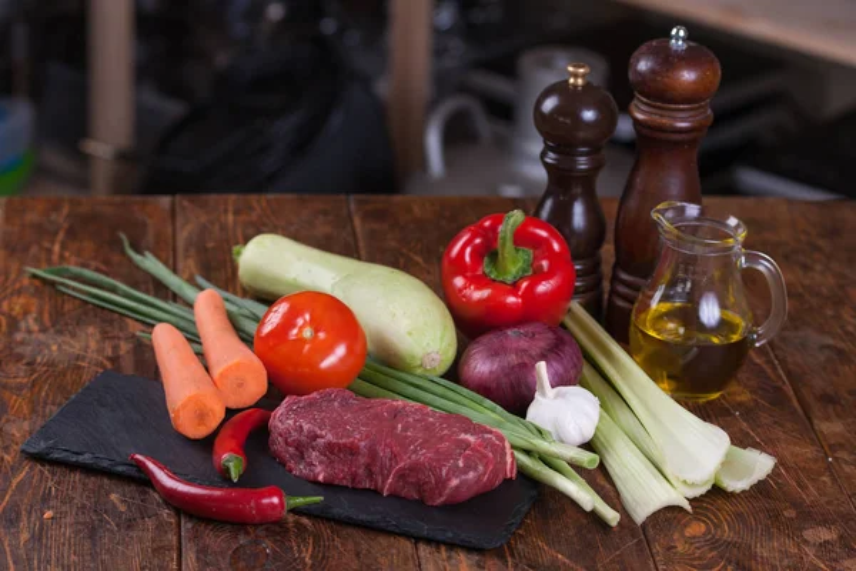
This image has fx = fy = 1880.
From this photo, how wide is the red chili pepper seen at (x=221, y=497)? In m, please. 0.02m
Find the distance between the wooden salt mill seen at (x=658, y=157) and the raw beef steak seen at (x=390, y=446). In m, please. 0.31m
Compare the real-world size of the red chili pepper seen at (x=221, y=497) and the wooden salt mill seen at (x=658, y=157). Which is larger? The wooden salt mill
